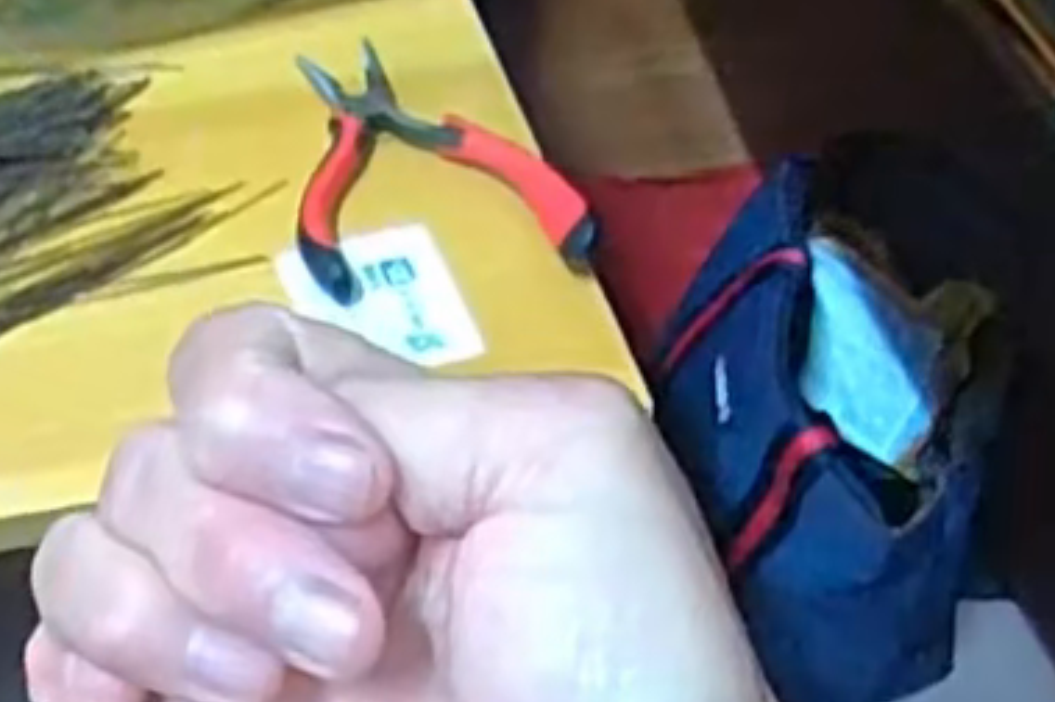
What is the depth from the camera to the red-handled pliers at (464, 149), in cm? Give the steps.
Opposite edges: (296, 219), (594, 221)
Real span across the line of sight ≈ 9.7 cm
Span in the image = √((594 − 296)² + (221 − 219)²) = 298 px
Focal length ≈ 1580 px
Depth = focal length × real span / span in the image = 1580 × 9.7 / 298 = 51.4 cm
